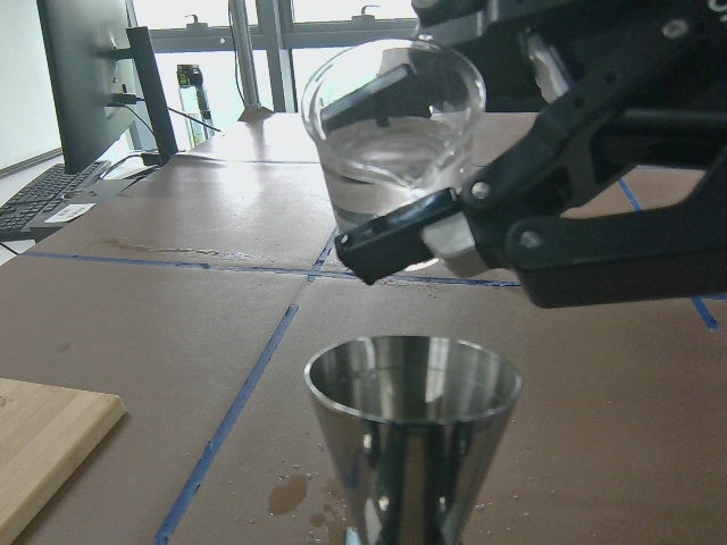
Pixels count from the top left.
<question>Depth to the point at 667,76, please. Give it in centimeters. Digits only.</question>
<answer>11.4</answer>
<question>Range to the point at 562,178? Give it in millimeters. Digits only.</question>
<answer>129</answer>
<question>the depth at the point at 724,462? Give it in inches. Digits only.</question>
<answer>13.9</answer>
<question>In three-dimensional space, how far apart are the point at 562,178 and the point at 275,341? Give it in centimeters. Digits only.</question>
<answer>40.3</answer>
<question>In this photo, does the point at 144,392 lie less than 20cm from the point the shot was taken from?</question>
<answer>no</answer>
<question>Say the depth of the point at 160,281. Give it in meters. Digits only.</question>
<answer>0.610</answer>
